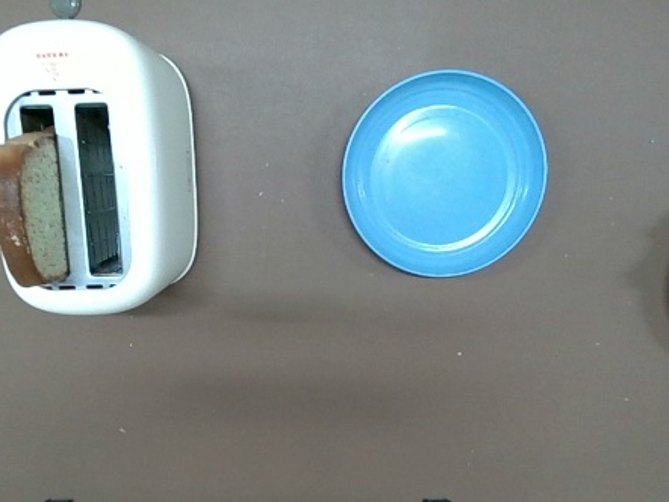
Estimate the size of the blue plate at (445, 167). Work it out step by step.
Physical span ~ 19.8 cm
Opposite edges: (445, 70), (445, 275)
Apparent span = 275 - 70 = 205 px
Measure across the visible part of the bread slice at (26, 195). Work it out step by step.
Physical span ~ 10.1 cm
Opposite edges: (20, 136), (35, 285)
Apparent span = sqrt((35 - 20)**2 + (285 - 136)**2) = 150 px
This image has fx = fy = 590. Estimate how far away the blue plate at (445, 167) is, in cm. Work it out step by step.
Depth = focal length * physical span / apparent span = 590 * 19.8 / 205 = 57.0 cm
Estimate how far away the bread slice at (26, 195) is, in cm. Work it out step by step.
Depth = focal length * physical span / apparent span = 590 * 10.1 / 150 = 39.7 cm
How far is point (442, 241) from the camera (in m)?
0.595
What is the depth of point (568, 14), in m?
0.558
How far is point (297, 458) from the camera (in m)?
0.656
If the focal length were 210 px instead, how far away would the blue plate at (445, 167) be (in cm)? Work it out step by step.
Depth = focal length * physical span / apparent span = 210 * 19.8 / 205 = 20.3 cm
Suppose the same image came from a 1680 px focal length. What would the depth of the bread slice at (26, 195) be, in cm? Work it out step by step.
Depth = focal length * physical span / apparent span = 1680 * 10.1 / 150 = 113.1 cm
